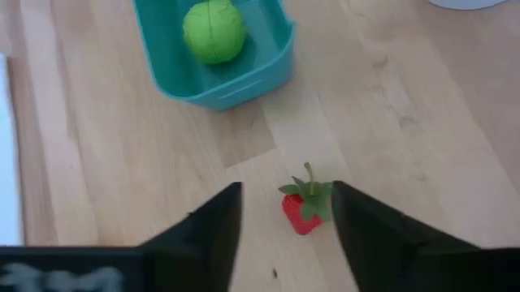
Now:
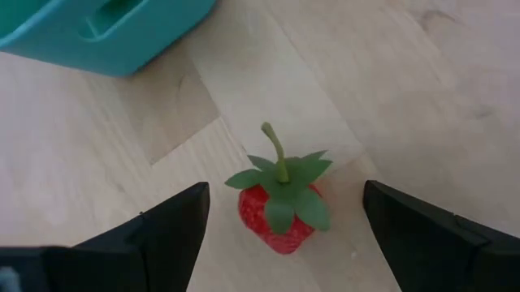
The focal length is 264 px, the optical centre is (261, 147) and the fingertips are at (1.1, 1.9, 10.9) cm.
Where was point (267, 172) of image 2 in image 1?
[303, 188]
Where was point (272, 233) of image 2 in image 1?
[300, 221]
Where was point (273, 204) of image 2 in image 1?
[304, 206]
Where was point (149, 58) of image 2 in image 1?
[237, 106]
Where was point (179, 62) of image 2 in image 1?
[253, 110]
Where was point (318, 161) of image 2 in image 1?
[328, 187]
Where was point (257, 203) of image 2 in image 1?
[295, 204]
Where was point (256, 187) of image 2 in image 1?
[296, 195]
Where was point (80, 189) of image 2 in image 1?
[172, 173]
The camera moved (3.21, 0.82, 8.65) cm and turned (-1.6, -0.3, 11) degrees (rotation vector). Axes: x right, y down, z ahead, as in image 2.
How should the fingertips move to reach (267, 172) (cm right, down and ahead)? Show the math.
Match in image 1: (303, 188)
Lens distortion: small
With the camera's turn undone = (303, 188) rotated by (1.6, 0.3, -11) degrees = (311, 172)
Disparity in x = 311 - 267 = 44 px
Pixels from centre = 311 - 261 = 50 px
Depth = (focal length * move right - pixels from centre * move ahead) / disparity = (264 * 3.21 - 50 * 8.65) / 44 = (847.44 - 432.5) / 44 = 414.94 / 44 = 9.4 cm
Right of the camera = (x - centre x) * depth / focal length = (267 - 261) * 9.4 / 264 = 0.2 cm
Down from the camera = (y - centre y) * depth / focal length = (172 - 147) * 9.4 / 264 = 0.9 cm
Offset = (right, down, depth) - fingertips = (0.2, 0.9, 9.4) - (1.1, 1.9, 10.9) = (-0.9, -1.0, -1.5) cm
Would the fingertips close on that exact spot? maybe
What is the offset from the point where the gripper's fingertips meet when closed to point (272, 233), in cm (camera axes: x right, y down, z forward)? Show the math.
Match in image 1: (300, 221)
Lens distortion: small
With the camera's turn undone = (300, 221) rotated by (1.6, 0.3, -11) degrees = (314, 204)
Disparity in x = 314 - 272 = 42 px
Pixels from centre = 314 - 261 = 53 px
Depth = (focal length * move right - pixels from centre * move ahead) / disparity = (264 * 3.21 - 53 * 8.65) / 42 = (847.44 - 458.45) / 42 = 388.99 / 42 = 9.3 cm
Right of the camera = (x - centre x) * depth / focal length = (272 - 261) * 9.3 / 264 = 0.4 cm
Down from the camera = (y - centre y) * depth / focal length = (233 - 147) * 9.3 / 264 = 3.0 cm
Offset = (right, down, depth) - fingertips = (0.4, 3.0, 9.3) - (1.1, 1.9, 10.9) = (-0.7, 1.1, -1.6) cm
Would the fingertips close on that exact spot? yes
